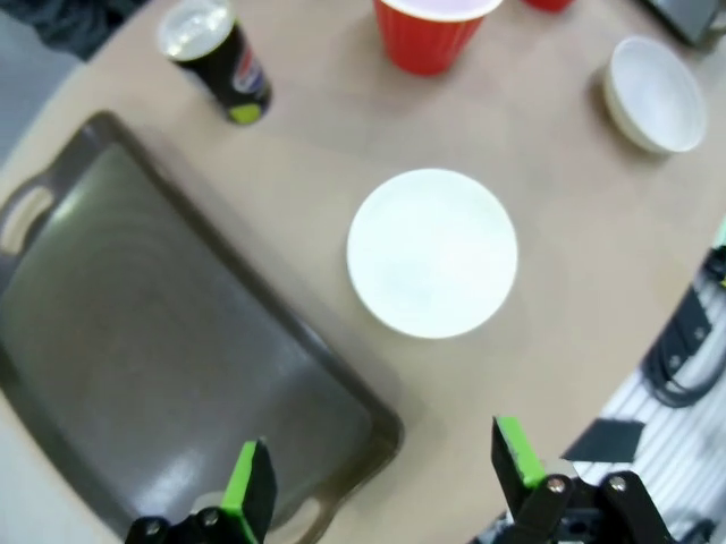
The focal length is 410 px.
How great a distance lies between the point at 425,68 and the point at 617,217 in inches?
8.93

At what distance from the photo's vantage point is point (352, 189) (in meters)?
0.317

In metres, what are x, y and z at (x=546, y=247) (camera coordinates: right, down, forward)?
(0.166, -0.029, 0.328)

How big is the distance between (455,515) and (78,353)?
0.350 m

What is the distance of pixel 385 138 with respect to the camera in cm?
32.2

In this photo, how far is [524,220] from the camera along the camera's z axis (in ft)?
1.076

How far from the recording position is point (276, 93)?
0.313 metres

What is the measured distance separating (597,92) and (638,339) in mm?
250

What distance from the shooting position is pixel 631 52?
0.266 metres

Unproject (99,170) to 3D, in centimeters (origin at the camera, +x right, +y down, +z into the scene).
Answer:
(-21.3, -9.2, 28.9)

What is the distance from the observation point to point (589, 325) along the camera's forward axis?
1.084ft

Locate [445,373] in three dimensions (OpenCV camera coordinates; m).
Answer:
(0.073, 0.074, 0.320)

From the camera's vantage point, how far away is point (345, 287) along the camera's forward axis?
12.35 inches

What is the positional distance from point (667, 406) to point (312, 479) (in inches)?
18.73

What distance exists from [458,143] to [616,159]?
6.74 inches

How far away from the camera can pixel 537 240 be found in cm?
32.8

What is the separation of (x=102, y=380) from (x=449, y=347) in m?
0.283

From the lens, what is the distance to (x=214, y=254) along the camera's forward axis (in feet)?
0.982
